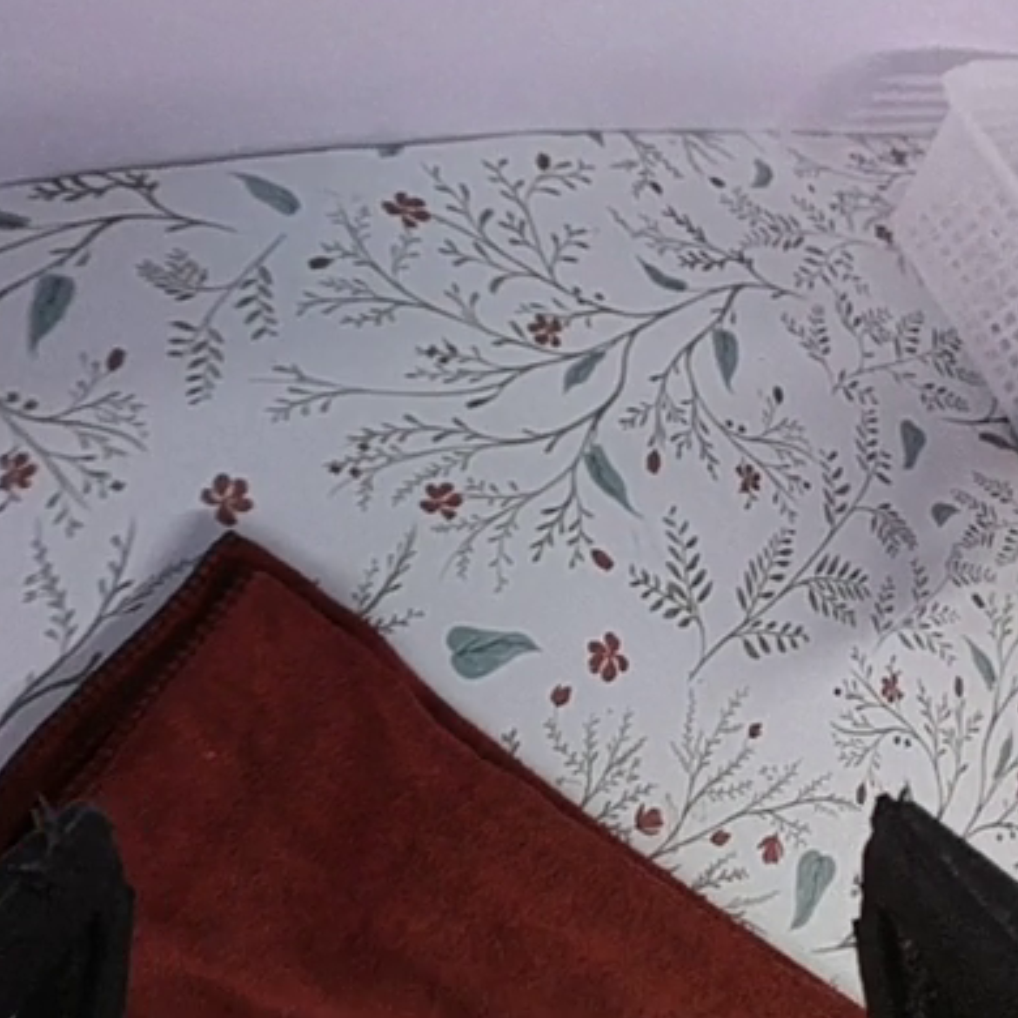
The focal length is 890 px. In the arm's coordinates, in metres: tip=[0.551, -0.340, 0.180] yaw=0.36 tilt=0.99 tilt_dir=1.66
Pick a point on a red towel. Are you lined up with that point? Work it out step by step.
Red towel: pixel (356, 880)
Spot straight below the gripper: (279, 846)
Error right in the picture ≈ 0.023 m
Error up in the picture ≈ -0.009 m
Picture right, in the arm's axes = (cos(yaw), sin(yaw)) = (cos(0.36), sin(0.36)) = (0.936, 0.352)
Picture up, in the arm's axes = (-sin(yaw), cos(yaw)) = (-0.352, 0.936)
Move = error right × picture right + error up × picture up = 0.023 × (0.936, 0.352) + (-0.009) × (-0.352, 0.936) = (0.025, 0.000) m
Goal = tip + move = (0.551, -0.340) + (0.025, 0.000) = (0.576, -0.340) m
Length of the move = √(0.025² + 0.000²) = 0.025 m
Lined up (within 0.02 m)? 0.025 ≥ 0.02, so no
